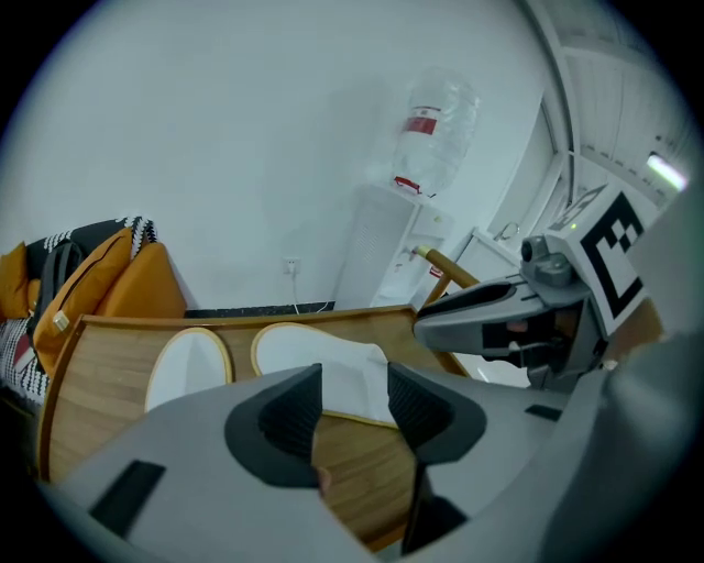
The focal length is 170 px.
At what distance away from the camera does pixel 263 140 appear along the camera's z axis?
1.363 feet

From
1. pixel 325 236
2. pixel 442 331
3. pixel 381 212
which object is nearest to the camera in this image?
pixel 442 331

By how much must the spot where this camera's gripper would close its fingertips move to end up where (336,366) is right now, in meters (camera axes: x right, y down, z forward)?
(-0.027, 0.053, 0.086)

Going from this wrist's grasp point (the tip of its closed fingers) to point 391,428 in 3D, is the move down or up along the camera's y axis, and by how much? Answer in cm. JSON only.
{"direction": "down", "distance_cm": 12.0}

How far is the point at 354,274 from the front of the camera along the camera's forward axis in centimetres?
80.9

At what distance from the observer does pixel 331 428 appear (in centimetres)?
14.6

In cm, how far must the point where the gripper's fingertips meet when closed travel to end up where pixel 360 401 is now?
10.5

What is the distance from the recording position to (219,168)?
414 millimetres

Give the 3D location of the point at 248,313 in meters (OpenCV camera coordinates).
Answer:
(-0.600, 0.183, 0.868)

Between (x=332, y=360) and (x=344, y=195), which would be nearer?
(x=332, y=360)

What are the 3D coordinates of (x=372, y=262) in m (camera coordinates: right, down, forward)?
(0.088, -0.085, 0.681)

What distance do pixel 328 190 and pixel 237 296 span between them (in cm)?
69.4

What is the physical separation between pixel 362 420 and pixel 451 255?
1.37m

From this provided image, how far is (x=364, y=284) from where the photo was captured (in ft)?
2.46

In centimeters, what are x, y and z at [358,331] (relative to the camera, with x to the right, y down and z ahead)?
(1.1, 8.0, 26.5)

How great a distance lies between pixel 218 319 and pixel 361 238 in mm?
630

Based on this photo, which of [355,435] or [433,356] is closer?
[355,435]

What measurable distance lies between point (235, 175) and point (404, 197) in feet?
1.93

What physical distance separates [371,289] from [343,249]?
0.26m

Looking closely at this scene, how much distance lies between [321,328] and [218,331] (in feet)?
0.49

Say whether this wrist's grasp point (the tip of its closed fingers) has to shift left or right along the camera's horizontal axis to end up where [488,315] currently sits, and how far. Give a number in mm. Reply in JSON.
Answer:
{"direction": "right", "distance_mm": 80}

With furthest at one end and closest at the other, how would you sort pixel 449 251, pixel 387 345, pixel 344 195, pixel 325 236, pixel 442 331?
pixel 449 251 > pixel 325 236 > pixel 344 195 > pixel 387 345 > pixel 442 331

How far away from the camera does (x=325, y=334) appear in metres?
0.23

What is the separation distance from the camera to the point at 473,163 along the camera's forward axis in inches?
27.88

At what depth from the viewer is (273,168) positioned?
490mm

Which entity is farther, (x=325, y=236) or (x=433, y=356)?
(x=325, y=236)

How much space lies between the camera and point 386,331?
28.3cm
